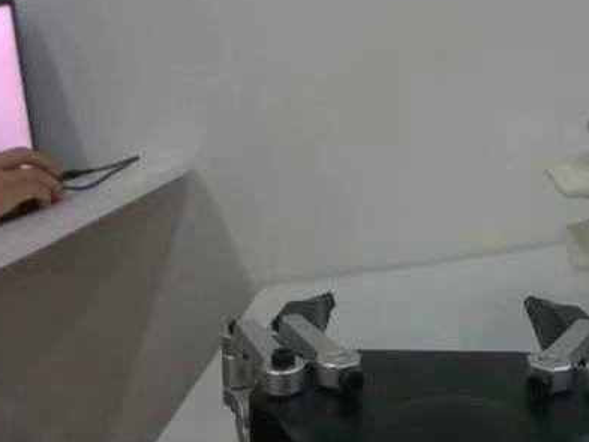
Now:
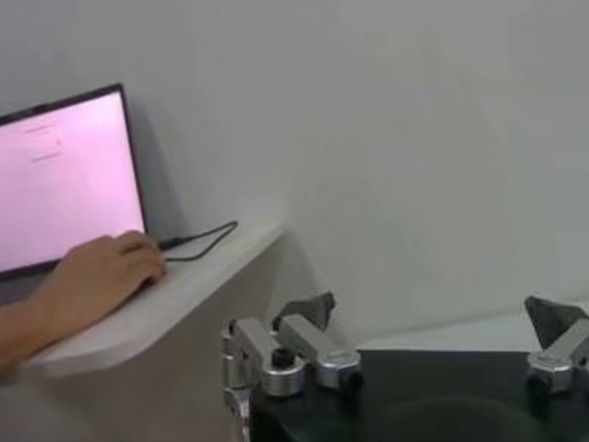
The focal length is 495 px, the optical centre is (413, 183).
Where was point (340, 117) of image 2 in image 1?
[254, 56]
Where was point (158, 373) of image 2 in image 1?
[47, 310]
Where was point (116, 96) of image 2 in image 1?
[5, 11]
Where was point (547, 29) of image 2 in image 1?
out of view
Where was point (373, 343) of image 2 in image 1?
[276, 286]
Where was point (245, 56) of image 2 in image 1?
out of view
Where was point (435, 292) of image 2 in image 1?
[340, 239]
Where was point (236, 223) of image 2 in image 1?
[137, 158]
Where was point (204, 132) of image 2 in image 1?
[107, 59]
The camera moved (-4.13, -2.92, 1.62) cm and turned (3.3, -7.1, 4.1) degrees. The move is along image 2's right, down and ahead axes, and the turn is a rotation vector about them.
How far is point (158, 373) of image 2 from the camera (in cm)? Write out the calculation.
Same point in image 1: (47, 310)
Lens distortion: small
With the camera's turn undone = (47, 310) rotated by (-3.3, 7.1, -4.1) degrees = (139, 352)
Disparity in y = 352 - 373 = -21 px
Pixels from centre = 352 - 183 = 169 px
Depth = (focal length * move down - pixels from centre * move ahead) / disparity = (495 * (-2.92) - 169 * 1.62) / (-21) = (-1445.4 - 273.78) / (-21) = -1719.18 / (-21) = 81.9 cm
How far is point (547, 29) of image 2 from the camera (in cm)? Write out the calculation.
Same point in image 1: out of view, so can't triangulate
Depth: about 62.2 cm
